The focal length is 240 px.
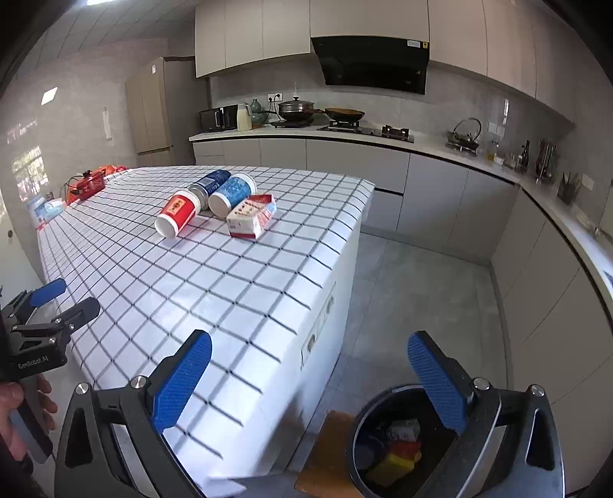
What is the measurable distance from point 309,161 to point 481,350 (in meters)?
1.779

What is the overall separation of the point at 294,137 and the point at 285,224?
151.7 centimetres

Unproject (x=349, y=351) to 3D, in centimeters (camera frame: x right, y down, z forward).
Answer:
(20.6, 44.3, 113.0)

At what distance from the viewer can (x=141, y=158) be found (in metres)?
2.130

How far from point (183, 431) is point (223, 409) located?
0.048 m

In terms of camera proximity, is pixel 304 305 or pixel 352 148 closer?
pixel 304 305

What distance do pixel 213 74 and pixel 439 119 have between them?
224.9cm

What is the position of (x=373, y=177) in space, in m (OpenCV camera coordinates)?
(0.471, -0.635, 1.591)

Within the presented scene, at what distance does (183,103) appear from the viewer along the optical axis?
1.790m

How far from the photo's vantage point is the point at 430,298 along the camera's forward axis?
4.515 ft

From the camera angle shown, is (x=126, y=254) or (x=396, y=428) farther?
(x=396, y=428)

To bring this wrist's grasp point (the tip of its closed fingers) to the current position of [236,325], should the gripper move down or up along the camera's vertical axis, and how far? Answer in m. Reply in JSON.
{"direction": "down", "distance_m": 0.030}

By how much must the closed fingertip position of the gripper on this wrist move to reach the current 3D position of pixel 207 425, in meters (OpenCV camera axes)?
(-0.092, 0.106, 0.031)

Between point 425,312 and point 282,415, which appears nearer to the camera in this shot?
point 282,415

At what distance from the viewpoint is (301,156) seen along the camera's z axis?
5.588ft

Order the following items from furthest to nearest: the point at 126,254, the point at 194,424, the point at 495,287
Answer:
the point at 495,287 → the point at 126,254 → the point at 194,424

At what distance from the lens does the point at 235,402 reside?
183mm

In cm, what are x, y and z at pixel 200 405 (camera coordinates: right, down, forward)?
(-10.0, 13.0, 17.2)

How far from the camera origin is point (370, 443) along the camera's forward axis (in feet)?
1.385

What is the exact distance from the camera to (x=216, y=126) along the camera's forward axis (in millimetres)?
1938

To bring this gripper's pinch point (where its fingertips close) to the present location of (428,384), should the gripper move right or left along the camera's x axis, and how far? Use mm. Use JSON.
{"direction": "right", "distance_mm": 50}

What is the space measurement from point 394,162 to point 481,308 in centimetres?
118.2

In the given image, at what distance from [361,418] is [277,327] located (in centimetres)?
23.6

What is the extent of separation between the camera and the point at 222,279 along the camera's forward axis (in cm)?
30.2

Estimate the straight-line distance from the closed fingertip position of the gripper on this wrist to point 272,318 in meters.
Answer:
0.135

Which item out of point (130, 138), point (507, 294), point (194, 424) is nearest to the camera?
point (194, 424)

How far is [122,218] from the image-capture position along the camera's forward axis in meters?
0.479
